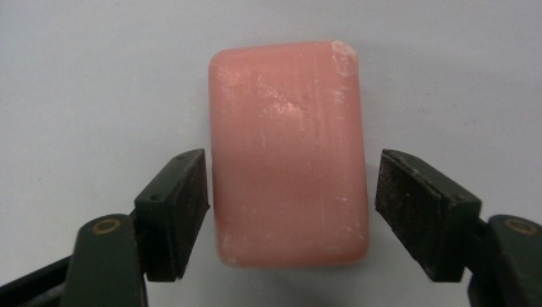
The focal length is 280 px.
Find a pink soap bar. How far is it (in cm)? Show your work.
Pixel: (290, 191)
Endpoints: (281, 45), (294, 266)
Size in the image = √((294 − 281)² + (266 − 45)²) = 221 px
True size ≈ 7.2 cm
Depth = focal length × true size / size in the image = 280 × 7.2 / 221 = 9.1 cm
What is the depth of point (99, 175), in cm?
12.4
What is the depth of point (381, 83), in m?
0.115
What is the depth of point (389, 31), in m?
0.116
